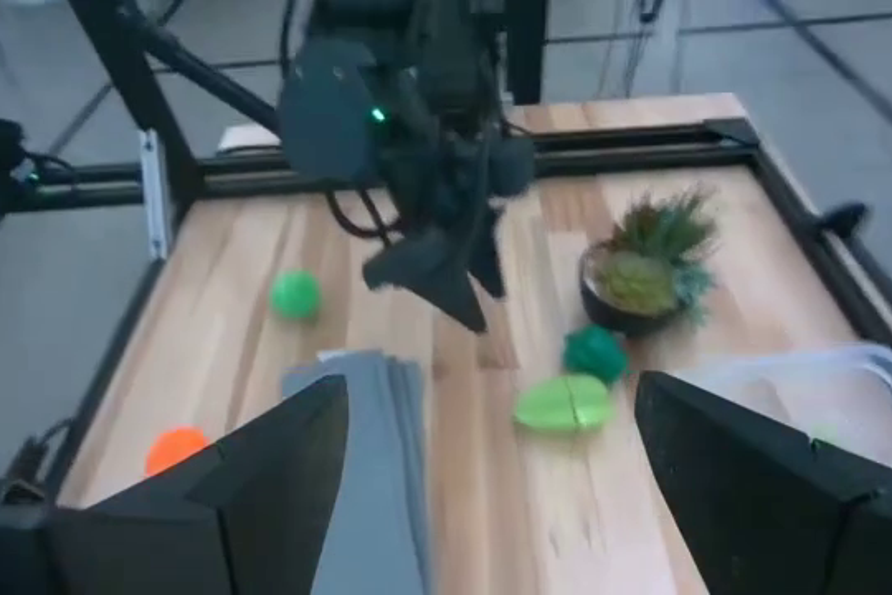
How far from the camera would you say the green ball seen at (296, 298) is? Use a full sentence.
The green ball seen at (296, 298) sits 54.1 centimeters from the camera.
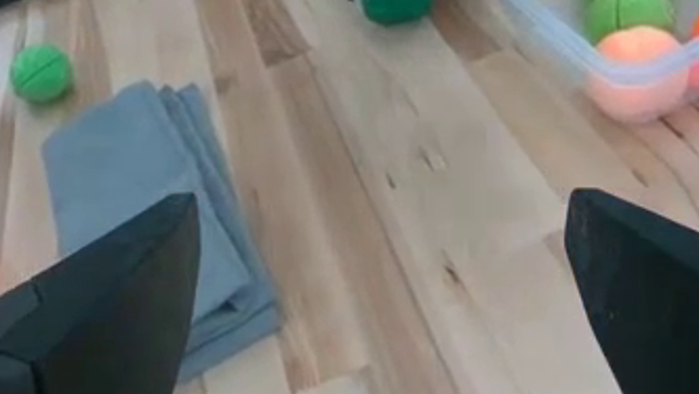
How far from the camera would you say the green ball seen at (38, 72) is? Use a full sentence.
The green ball seen at (38, 72) sits 57.7 centimeters from the camera.
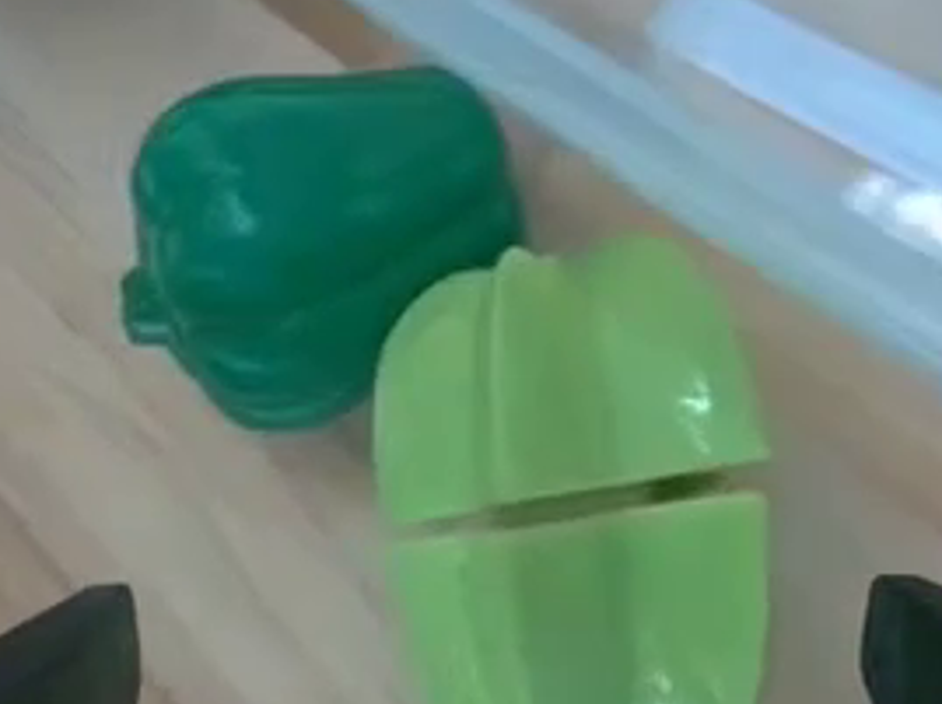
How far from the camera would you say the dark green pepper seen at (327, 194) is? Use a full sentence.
The dark green pepper seen at (327, 194) sits 14.9 centimeters from the camera.
